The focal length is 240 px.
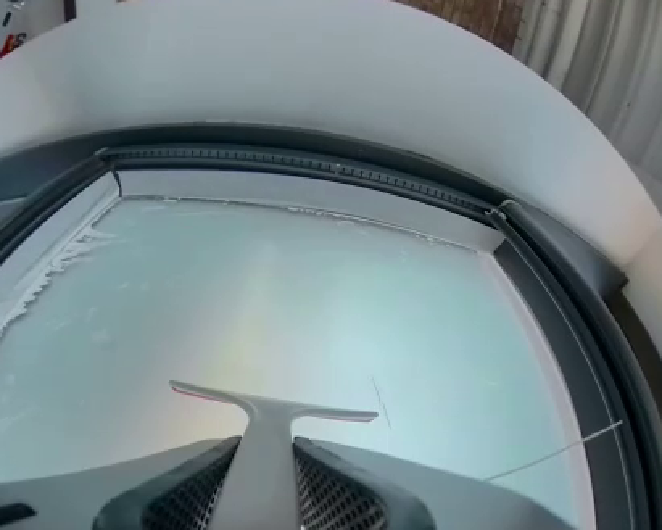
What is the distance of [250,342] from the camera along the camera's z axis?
0.201m

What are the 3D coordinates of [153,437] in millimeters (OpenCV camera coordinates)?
(-121, 120, 112)

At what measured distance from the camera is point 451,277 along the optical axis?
38.0cm

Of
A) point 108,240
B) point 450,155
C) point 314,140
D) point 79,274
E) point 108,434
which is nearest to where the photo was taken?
point 108,434

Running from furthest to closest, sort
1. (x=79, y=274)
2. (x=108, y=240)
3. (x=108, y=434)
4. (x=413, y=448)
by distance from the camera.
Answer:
1. (x=108, y=240)
2. (x=79, y=274)
3. (x=413, y=448)
4. (x=108, y=434)

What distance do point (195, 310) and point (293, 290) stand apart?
0.109 meters

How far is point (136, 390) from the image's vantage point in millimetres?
132

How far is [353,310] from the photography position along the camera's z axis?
10.53 inches

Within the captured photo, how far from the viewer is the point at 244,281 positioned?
260 millimetres

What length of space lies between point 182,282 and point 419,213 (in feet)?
1.293

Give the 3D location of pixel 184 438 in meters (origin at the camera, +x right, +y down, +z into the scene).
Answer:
(-0.099, 0.121, 0.120)

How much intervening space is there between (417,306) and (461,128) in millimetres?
368

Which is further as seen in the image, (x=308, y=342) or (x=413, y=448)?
(x=308, y=342)

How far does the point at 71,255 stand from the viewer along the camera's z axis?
0.718 ft

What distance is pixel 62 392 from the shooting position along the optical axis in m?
0.102

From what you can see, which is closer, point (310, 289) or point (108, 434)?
point (108, 434)

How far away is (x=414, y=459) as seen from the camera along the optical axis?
156mm

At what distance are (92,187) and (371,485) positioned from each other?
1.634 ft

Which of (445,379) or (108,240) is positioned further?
(108,240)

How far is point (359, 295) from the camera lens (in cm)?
28.9

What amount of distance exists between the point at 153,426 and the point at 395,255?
0.369 m

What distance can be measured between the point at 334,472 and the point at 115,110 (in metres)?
0.637

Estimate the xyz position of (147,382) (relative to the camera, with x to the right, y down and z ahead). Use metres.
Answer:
(-0.144, 0.091, 0.141)
